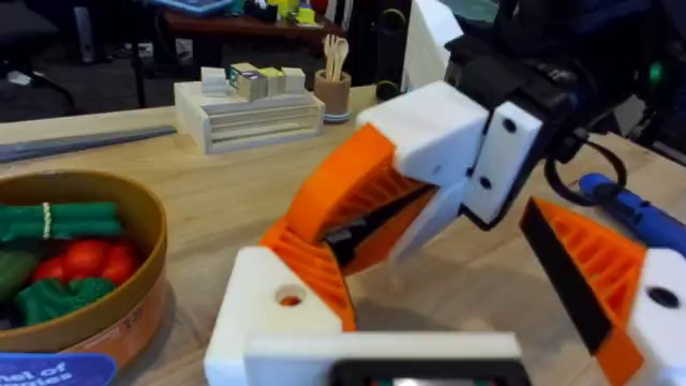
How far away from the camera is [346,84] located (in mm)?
625

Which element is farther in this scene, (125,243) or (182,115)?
(182,115)

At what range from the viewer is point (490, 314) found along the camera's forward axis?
37.4 centimetres

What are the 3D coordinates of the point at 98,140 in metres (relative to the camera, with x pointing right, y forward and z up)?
(-0.294, 0.474, 0.068)

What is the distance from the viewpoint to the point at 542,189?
23.48 inches

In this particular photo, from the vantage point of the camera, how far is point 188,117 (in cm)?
52.1

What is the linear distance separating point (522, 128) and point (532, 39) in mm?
80

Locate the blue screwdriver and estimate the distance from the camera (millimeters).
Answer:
[634, 209], 532 millimeters

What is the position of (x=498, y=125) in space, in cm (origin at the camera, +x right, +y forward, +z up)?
(7.0, 17.1, 3.1)

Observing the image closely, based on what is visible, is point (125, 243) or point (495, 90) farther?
point (125, 243)

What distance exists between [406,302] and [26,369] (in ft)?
0.919

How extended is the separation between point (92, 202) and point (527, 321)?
0.394 meters

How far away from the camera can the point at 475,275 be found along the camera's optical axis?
1.361ft

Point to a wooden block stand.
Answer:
(252, 113)

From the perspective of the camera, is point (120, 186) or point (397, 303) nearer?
point (120, 186)

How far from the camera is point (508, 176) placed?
183mm

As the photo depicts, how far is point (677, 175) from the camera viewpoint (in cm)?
73.9

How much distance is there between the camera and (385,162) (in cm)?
15.6

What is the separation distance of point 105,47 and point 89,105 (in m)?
0.755

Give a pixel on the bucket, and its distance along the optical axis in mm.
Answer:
[150, 232], 292 mm
